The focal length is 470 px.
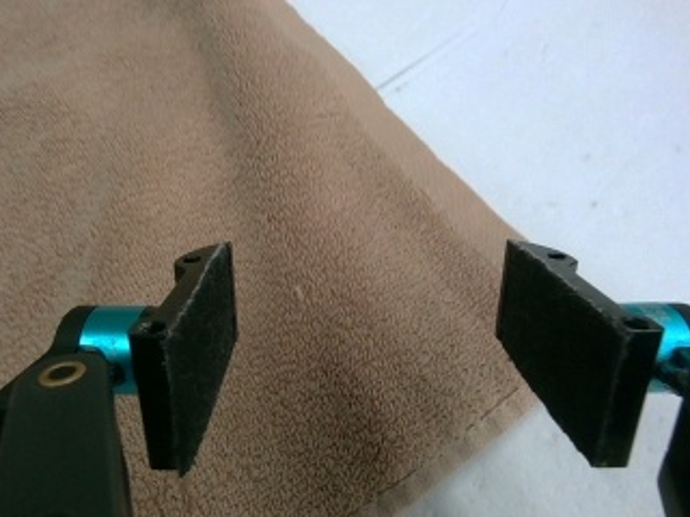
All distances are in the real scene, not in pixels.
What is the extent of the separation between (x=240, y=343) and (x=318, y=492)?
4.5 cm

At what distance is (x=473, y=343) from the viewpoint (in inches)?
5.49

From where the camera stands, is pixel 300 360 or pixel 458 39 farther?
pixel 458 39

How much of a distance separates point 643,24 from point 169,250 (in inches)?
7.99

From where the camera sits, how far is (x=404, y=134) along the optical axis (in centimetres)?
17.2

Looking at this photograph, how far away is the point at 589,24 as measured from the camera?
19.3 centimetres

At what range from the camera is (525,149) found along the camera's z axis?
0.551ft

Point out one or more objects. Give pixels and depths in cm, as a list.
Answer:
- white mat (598, 119): 17.3 cm
- towel (108, 151): 17.1 cm

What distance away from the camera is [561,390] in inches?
3.22

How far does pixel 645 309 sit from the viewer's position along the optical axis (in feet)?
0.266

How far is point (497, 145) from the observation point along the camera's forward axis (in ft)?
0.554

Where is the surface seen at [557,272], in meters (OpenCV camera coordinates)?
(0.038, 0.003, 0.085)

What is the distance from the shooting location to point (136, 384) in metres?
0.067

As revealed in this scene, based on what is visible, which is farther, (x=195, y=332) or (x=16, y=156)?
(x=16, y=156)

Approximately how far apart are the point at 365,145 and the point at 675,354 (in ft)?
0.384

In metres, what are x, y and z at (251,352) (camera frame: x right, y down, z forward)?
(-0.026, 0.026, 0.126)

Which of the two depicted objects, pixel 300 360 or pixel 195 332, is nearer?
pixel 195 332

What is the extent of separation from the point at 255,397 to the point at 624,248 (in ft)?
0.399
